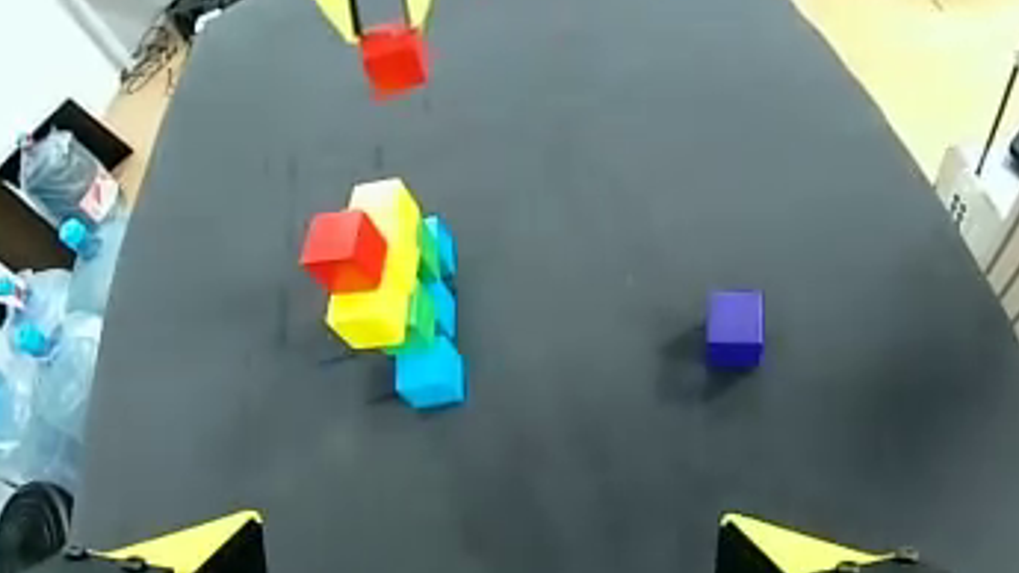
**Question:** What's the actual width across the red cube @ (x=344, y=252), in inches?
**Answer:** 1.6 in

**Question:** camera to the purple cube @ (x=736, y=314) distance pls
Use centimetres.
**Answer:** 30.8 cm

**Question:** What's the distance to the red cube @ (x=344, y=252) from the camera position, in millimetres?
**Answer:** 291 mm

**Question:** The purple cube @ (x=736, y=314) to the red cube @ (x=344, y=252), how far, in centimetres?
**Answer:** 20.2 cm

